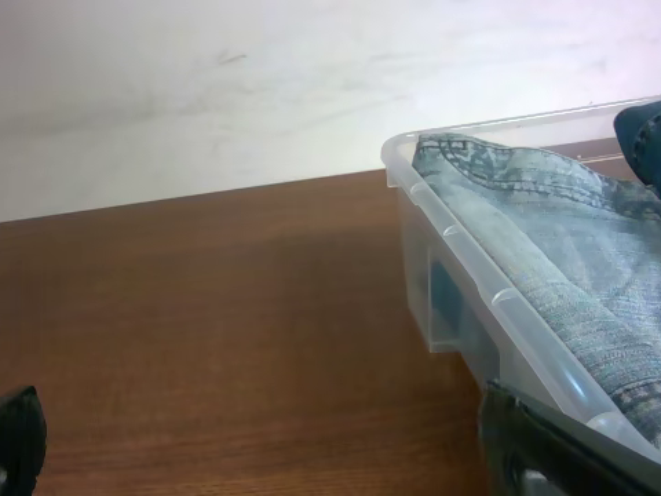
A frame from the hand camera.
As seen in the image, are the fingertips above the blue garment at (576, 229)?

No.

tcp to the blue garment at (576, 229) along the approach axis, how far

159 millimeters.

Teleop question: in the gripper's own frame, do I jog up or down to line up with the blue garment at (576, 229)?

Down.

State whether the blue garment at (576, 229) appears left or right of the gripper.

Right.

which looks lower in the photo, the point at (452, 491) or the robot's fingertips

The point at (452, 491).

